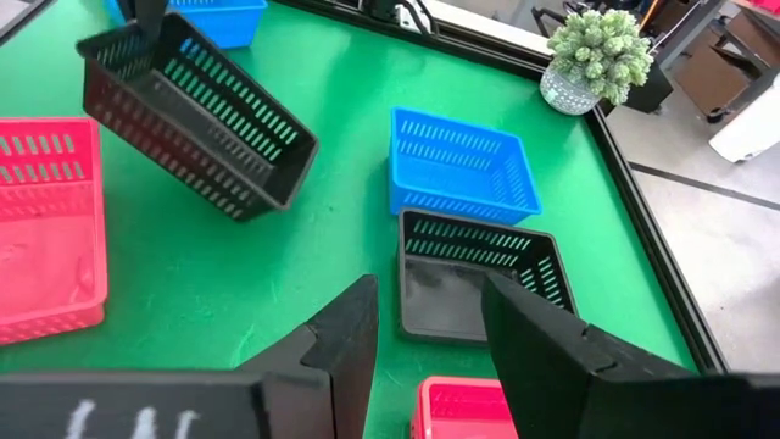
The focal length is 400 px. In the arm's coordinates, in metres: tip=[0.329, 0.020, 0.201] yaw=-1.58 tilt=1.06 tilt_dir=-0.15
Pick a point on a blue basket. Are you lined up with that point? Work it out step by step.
Blue basket: pixel (458, 162)
Going straight down, the gripper lands at: (331, 436)
Offset right in the image ~ 0.115 m
Offset up in the image ~ 0.284 m
Image right, in the arm's axes = (cos(yaw), sin(yaw)) = (cos(-1.58), sin(-1.58)) = (-0.009, -1.000)
Image up, in the arm's axes = (-sin(yaw), cos(yaw)) = (1.000, -0.009)
Move = offset right * image right + offset up * image up = 0.115 * (-0.009, -1.000) + 0.284 * (1.000, -0.009) = (0.283, -0.118) m
Goal = tip + move = (0.329, 0.020) + (0.283, -0.118) = (0.612, -0.098) m
Distance to move = sqrt(0.283**2 + (-0.118)**2) = 0.307 m
Lined up (within 0.02 m)? 0.307 >= 0.02, so no
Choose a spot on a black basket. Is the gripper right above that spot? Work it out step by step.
Black basket: pixel (174, 98)
Going straight down, the gripper lands at: (331, 436)
Offset right in the image ~ -0.160 m
Offset up in the image ~ 0.224 m
Image right, in the arm's axes = (cos(yaw), sin(yaw)) = (cos(-1.58), sin(-1.58)) = (-0.009, -1.000)
Image up, in the arm's axes = (-sin(yaw), cos(yaw)) = (1.000, -0.009)
Move = offset right * image right + offset up * image up = -0.160 * (-0.009, -1.000) + 0.224 * (1.000, -0.009) = (0.225, 0.158) m
Goal = tip + move = (0.329, 0.020) + (0.225, 0.158) = (0.554, 0.178) m
Distance to move = sqrt(0.225**2 + 0.158**2) = 0.275 m
Lined up (within 0.02 m)? 0.275 >= 0.02, so no
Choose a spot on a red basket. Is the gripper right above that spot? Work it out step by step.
Red basket: pixel (53, 224)
Going straight down, the gripper lands at: (331, 436)
Offset right in the image ~ -0.217 m
Offset up in the image ~ 0.122 m
Image right, in the arm's axes = (cos(yaw), sin(yaw)) = (cos(-1.58), sin(-1.58)) = (-0.009, -1.000)
Image up, in the arm's axes = (-sin(yaw), cos(yaw)) = (1.000, -0.009)
Move = offset right * image right + offset up * image up = -0.217 * (-0.009, -1.000) + 0.122 * (1.000, -0.009) = (0.124, 0.216) m
Goal = tip + move = (0.329, 0.020) + (0.124, 0.216) = (0.453, 0.236) m
Distance to move = sqrt(0.124**2 + 0.216**2) = 0.249 m
Lined up (within 0.02 m)? 0.249 >= 0.02, so no
